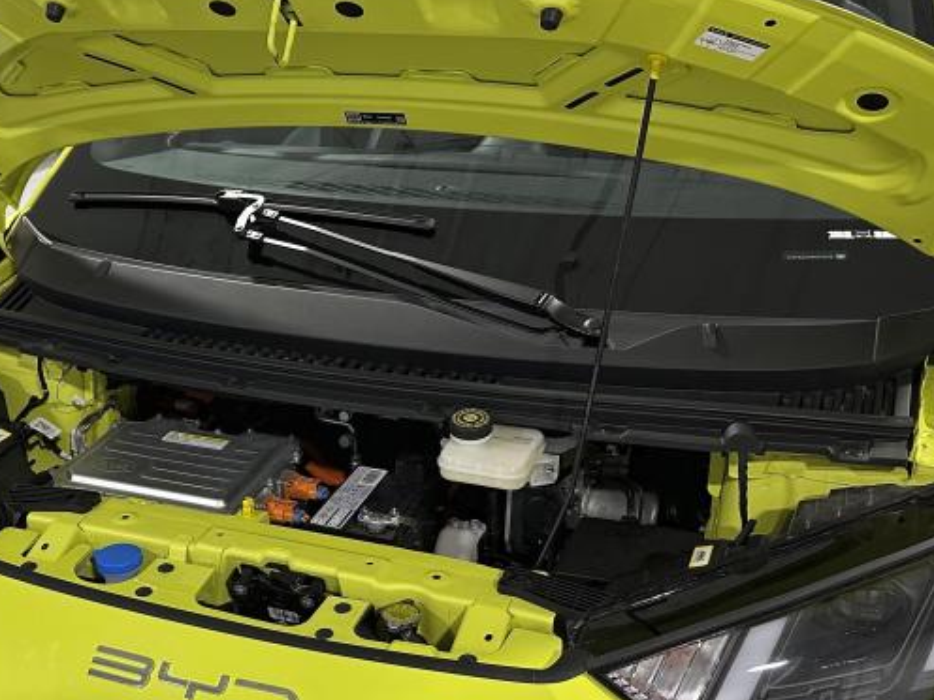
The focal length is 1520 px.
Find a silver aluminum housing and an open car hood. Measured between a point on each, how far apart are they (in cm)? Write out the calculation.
Silver aluminum housing: at (181, 463), depth ≈ 194.8 cm
Open car hood: at (464, 68), depth ≈ 170.6 cm
Offset across the image ≈ 55.6 cm
Depth offset = 194.8 - 170.6 = 24.2 cm
Total distance = √(offset across the image² + depth offset²) = √(55.6² + 24.2²) = 60.6 cm
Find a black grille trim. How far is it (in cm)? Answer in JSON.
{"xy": [449, 386], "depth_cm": 185.6}
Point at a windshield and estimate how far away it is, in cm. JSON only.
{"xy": [503, 224], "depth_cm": 202.7}
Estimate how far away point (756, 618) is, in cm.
153.0
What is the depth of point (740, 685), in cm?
150.4
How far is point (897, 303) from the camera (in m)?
1.829
